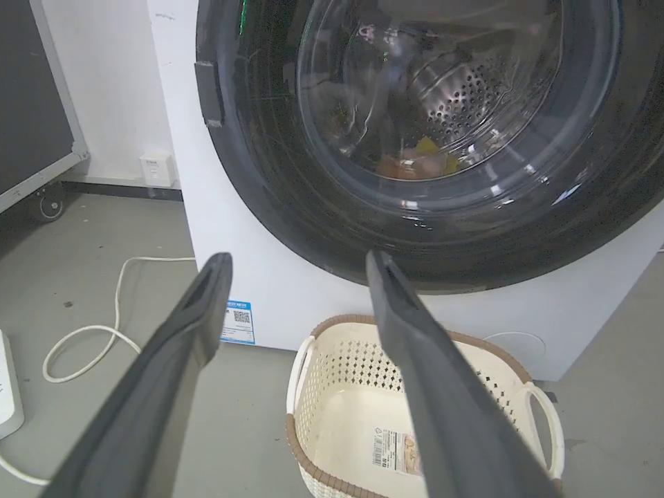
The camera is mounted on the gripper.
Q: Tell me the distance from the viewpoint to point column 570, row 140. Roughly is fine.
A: 369 millimeters
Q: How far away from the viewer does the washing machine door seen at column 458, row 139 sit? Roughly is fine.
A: 405 millimeters
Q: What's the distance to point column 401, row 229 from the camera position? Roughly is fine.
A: 423 millimeters
